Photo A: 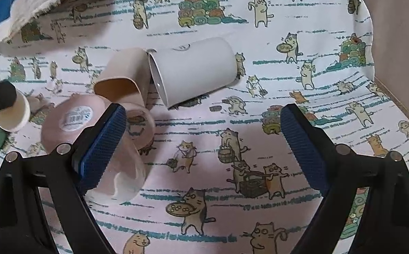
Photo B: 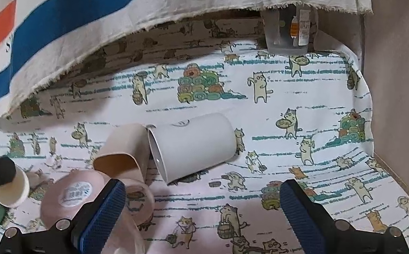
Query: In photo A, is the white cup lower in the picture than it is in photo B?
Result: no
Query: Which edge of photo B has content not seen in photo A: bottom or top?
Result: top
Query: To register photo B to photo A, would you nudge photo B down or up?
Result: up
